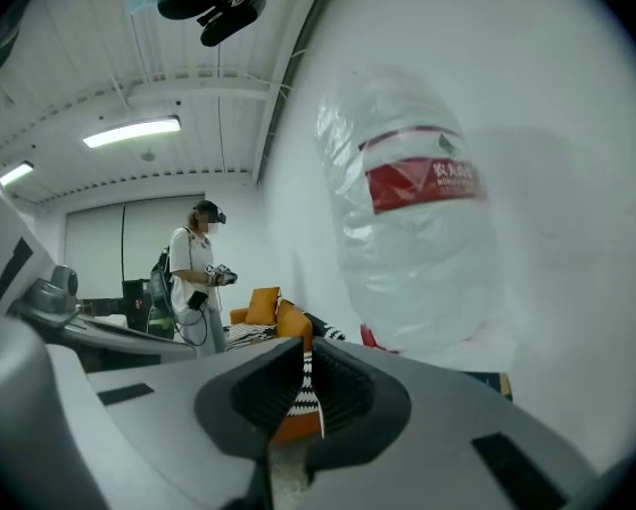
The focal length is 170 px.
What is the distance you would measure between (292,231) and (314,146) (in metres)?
0.731

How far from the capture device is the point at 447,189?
156mm

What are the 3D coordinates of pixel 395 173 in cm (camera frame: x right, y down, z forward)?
(8.8, -9.2, 17.6)

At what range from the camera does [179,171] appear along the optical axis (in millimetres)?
2359

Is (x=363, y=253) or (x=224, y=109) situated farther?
(x=224, y=109)

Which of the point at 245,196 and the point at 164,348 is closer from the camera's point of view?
the point at 164,348

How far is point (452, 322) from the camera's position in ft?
0.538

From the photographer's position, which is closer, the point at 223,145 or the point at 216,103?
the point at 216,103

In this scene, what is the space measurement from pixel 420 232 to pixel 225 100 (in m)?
2.364

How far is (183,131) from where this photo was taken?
1.591m

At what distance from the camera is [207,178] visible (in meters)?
2.712

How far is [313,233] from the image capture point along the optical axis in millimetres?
1104

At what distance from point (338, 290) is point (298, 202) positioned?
785mm

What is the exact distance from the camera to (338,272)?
0.864m

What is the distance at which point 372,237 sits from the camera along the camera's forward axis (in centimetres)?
21.2

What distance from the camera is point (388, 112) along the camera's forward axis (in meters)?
0.176

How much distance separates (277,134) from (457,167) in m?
2.257

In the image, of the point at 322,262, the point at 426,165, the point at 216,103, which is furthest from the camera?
the point at 216,103

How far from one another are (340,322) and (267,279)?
6.895ft

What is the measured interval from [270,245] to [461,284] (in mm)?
2449

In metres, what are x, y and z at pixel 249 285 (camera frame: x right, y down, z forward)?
(-1.103, 0.492, 2.649)

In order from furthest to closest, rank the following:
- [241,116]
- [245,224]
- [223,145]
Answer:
[245,224], [223,145], [241,116]

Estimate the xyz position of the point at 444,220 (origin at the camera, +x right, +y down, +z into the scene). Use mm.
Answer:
(137, -37, 161)
